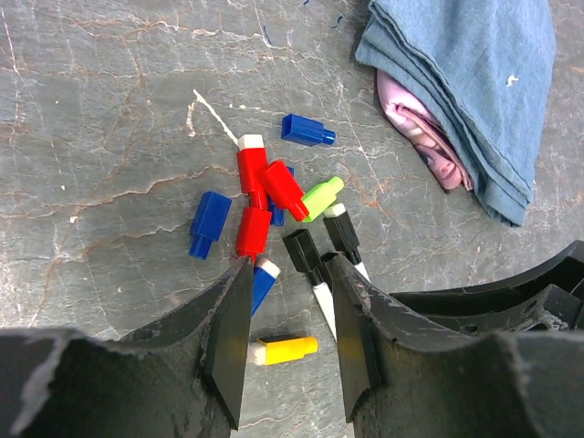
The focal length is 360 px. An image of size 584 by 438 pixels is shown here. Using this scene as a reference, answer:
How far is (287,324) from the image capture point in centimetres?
20.7

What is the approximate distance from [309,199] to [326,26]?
0.400 feet

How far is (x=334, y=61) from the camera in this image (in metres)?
0.239

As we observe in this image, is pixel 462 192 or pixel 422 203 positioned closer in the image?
pixel 422 203

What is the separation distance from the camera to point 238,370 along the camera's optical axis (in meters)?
0.106

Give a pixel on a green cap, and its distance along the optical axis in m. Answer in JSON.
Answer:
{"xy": [321, 197], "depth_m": 0.211}

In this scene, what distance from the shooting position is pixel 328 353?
0.726 feet

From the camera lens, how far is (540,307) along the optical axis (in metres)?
0.133

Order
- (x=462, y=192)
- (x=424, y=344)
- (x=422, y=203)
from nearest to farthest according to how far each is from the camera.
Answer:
1. (x=424, y=344)
2. (x=422, y=203)
3. (x=462, y=192)

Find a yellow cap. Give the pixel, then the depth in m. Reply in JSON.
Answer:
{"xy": [285, 349], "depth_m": 0.191}

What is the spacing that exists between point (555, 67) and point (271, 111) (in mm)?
412

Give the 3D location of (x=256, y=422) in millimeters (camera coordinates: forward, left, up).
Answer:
(193, 22, -111)

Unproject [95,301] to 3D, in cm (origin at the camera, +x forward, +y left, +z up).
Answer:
(15.6, 9.0, -3.7)

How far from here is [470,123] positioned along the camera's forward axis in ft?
0.833

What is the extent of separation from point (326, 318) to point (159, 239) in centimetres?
10.8

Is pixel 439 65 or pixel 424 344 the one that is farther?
pixel 439 65

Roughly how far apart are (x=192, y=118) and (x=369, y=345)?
0.499ft

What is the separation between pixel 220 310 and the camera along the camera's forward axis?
90 millimetres

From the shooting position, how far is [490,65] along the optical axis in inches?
10.04

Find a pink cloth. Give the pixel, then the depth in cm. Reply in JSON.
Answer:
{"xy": [415, 128], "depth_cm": 25.9}
